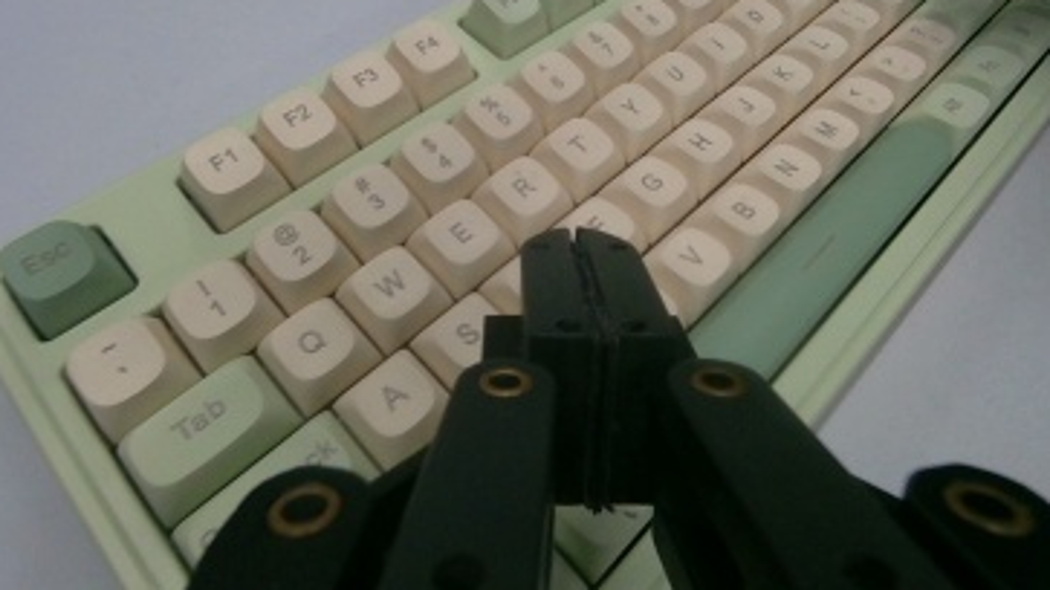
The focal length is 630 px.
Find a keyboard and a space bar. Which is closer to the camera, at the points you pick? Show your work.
Keyboard: pixel (739, 85), depth ≈ 17.0 cm
Space bar: pixel (750, 334), depth ≈ 12.8 cm
Depths: 12.8 < 17.0
Answer: space bar
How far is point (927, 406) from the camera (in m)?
0.149
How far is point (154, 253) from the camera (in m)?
0.133
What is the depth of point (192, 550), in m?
0.101
